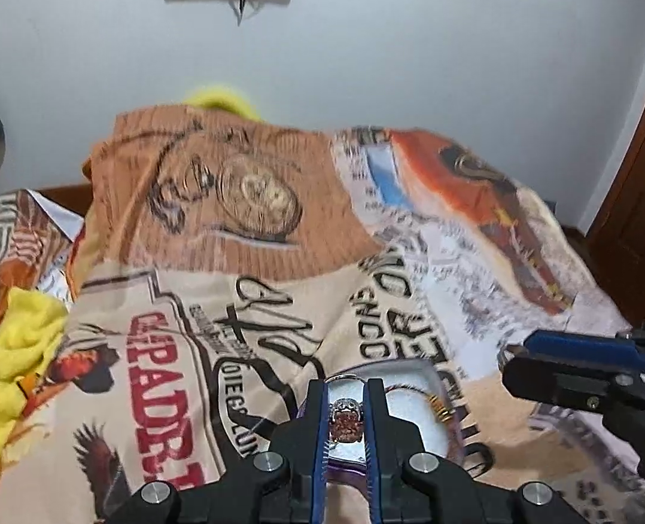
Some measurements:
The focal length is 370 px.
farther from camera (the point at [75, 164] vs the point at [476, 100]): The point at [476, 100].
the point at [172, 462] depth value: 7 in.
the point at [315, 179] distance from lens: 23 in.
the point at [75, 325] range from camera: 12 in.
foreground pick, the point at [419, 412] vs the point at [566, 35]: The point at [419, 412].
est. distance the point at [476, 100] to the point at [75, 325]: 60 in.
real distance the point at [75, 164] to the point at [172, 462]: 54 in.
